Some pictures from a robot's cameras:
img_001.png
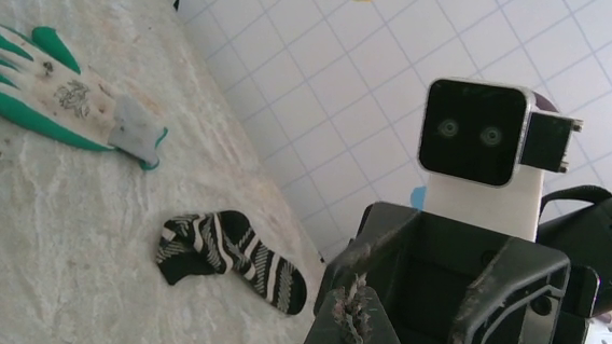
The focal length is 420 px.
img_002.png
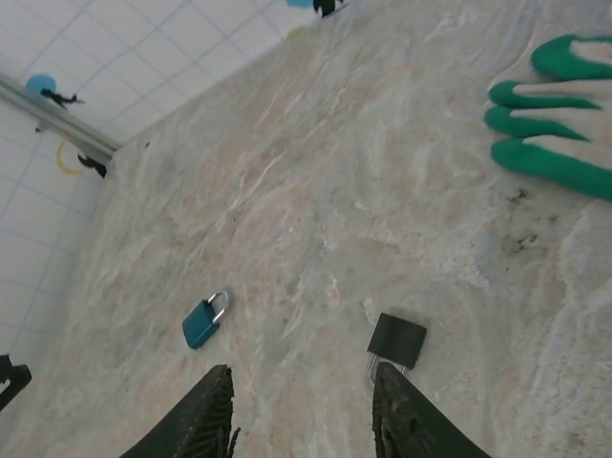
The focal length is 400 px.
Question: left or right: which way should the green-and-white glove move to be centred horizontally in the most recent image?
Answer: left

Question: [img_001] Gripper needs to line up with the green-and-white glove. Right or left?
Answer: left

